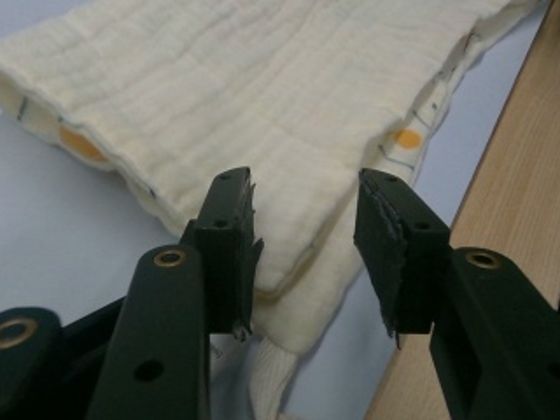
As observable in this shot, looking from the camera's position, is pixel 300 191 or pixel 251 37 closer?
pixel 300 191

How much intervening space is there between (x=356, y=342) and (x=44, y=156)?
4.85 inches

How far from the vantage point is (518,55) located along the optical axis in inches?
8.03

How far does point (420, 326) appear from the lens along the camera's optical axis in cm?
7.8

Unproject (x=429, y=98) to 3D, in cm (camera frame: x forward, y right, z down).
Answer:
(17.2, 6.8, -5.1)

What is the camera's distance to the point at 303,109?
5.93 inches

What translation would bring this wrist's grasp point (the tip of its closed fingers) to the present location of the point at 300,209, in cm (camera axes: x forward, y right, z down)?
(0.4, -0.4, -0.2)

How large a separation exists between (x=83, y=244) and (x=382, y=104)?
12.5cm

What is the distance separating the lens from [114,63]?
14.6 cm

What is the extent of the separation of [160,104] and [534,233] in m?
0.16

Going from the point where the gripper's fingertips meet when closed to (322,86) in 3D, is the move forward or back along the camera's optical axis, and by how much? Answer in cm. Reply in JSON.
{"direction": "forward", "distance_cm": 5.3}

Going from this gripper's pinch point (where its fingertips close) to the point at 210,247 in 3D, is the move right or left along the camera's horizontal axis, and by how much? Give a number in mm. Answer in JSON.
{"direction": "left", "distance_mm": 23}

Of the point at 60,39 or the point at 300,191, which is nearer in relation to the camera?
the point at 300,191

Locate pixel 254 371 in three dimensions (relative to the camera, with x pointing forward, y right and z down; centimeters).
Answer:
(10.5, -0.7, 4.5)

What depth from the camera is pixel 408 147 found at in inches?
6.08

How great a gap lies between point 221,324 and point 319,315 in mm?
44

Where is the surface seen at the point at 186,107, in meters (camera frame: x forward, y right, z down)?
(0.139, -0.034, -0.037)

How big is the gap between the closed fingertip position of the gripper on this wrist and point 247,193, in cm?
2.5

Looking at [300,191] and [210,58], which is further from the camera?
[210,58]

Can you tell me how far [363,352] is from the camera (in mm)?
111

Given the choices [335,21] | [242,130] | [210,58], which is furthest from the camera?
[335,21]

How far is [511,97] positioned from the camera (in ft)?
0.67

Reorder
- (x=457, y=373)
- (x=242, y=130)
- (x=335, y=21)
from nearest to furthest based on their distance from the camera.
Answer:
(x=457, y=373)
(x=242, y=130)
(x=335, y=21)

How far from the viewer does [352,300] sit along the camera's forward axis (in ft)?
0.39

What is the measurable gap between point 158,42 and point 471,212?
0.15 metres

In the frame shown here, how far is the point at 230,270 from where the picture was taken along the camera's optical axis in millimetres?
75

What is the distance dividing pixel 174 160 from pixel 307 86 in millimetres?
73
